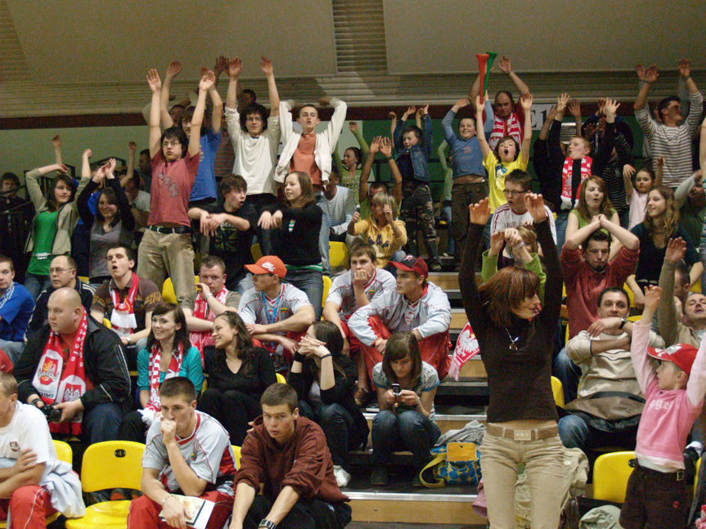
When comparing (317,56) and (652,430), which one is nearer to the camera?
(652,430)

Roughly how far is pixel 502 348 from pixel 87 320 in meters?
2.67

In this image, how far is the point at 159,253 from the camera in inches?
221

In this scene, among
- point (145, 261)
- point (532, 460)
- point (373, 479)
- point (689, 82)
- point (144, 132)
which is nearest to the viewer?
point (532, 460)

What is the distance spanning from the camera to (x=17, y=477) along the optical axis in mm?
3447

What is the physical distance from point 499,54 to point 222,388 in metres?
5.07

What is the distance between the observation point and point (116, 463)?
147 inches

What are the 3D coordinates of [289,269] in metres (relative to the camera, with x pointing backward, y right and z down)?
(-5.43, -0.48, 0.04)

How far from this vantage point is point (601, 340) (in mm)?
4082

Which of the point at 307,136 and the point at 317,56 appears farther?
the point at 317,56

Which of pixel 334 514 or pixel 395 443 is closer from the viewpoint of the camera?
pixel 334 514

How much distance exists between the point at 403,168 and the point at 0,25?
16.0 ft

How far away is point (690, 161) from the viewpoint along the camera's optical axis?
257 inches

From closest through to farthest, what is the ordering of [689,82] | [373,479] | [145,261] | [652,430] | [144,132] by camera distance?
[652,430]
[373,479]
[145,261]
[689,82]
[144,132]

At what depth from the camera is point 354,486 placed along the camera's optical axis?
402 centimetres

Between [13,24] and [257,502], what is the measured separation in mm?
6907

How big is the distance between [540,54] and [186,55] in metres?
3.78

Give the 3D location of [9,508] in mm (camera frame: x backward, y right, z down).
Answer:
(-3449, -1629, 1156)

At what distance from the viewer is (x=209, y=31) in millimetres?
7746

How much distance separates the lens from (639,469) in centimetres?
320

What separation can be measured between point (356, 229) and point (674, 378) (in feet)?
10.9

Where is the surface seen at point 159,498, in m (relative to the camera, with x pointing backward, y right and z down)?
(-3.28, -0.87, 1.05)

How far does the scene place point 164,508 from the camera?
323cm
